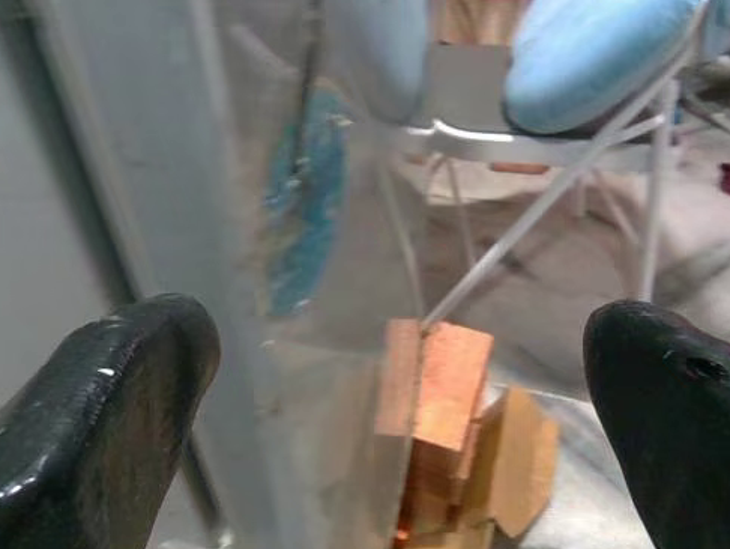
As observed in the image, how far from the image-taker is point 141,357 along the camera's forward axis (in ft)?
0.239

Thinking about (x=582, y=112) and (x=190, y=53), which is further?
(x=582, y=112)

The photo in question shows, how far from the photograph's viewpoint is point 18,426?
60mm

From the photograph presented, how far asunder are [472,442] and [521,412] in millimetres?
145

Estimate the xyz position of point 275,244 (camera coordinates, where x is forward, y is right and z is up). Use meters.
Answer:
(0.212, -0.031, 0.010)

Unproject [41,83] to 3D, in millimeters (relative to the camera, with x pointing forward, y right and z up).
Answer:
(145, -77, 45)

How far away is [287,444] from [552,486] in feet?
2.488

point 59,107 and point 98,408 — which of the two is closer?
point 98,408

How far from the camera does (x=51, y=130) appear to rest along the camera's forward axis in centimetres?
15.3

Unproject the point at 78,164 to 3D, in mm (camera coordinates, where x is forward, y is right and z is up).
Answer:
(159, -75, 29)

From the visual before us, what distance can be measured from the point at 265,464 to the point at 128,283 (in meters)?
0.104

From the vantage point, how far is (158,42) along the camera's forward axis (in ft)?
0.460

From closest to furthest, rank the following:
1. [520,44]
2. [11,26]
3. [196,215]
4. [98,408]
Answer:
[98,408]
[11,26]
[196,215]
[520,44]

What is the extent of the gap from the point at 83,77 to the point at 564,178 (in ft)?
2.778

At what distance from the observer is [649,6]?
2.404 feet

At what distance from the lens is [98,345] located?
71 mm

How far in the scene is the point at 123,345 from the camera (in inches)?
2.84

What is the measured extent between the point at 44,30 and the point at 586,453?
978mm

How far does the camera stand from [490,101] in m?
0.958

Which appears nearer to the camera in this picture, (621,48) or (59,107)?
(59,107)

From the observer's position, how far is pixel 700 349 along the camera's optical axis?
0.243ft

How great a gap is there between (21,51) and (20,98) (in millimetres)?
12

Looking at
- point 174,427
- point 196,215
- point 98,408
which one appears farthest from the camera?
point 196,215
